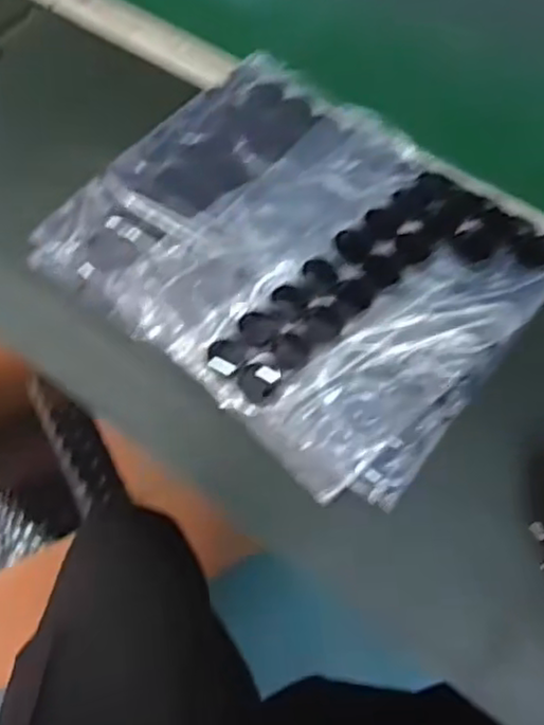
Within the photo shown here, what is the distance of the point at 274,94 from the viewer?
66.1 cm

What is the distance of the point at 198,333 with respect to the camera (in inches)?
21.35

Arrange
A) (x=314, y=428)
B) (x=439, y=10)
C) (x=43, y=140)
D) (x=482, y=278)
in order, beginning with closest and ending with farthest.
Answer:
(x=314, y=428)
(x=482, y=278)
(x=43, y=140)
(x=439, y=10)

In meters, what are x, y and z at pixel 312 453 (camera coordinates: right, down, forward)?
(0.028, 0.062, 0.502)

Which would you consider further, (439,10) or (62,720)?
(439,10)

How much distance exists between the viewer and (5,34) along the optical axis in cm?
74.4

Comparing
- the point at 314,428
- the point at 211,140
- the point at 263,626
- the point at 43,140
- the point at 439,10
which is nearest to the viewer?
the point at 314,428

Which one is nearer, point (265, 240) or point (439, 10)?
point (265, 240)

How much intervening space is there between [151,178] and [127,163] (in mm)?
24

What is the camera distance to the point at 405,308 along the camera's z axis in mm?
540

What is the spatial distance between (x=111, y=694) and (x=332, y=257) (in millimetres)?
402

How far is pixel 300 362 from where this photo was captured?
52.2cm

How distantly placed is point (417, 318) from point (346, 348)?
57 millimetres

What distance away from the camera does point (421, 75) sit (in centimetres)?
117.8

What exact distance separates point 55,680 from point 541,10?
3.346 feet

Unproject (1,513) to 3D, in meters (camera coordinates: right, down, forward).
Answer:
(-0.447, 0.250, 1.208)

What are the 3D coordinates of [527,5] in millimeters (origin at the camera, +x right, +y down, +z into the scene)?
(354, -495, 1045)

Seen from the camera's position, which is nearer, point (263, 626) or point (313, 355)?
point (313, 355)

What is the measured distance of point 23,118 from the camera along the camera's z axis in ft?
2.358

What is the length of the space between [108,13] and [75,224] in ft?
0.940

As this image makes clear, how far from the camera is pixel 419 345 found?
53.6cm

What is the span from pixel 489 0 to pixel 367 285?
29.52 inches

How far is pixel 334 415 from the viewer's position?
1.688 ft
